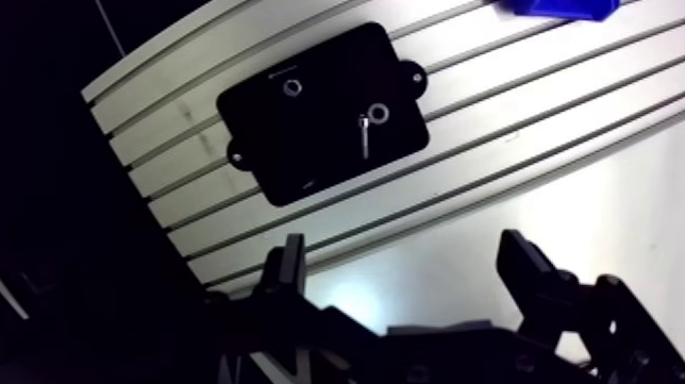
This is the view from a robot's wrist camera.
Q1. please estimate depth for point x=218, y=189
A1. Approximately 49.0 cm.

Q2. Give me the range from the camera to the black tray at x=298, y=151.
A2. Approximately 45.5 cm.

Q3. Camera distance of point x=636, y=22?
A3. Approximately 38.1 cm.

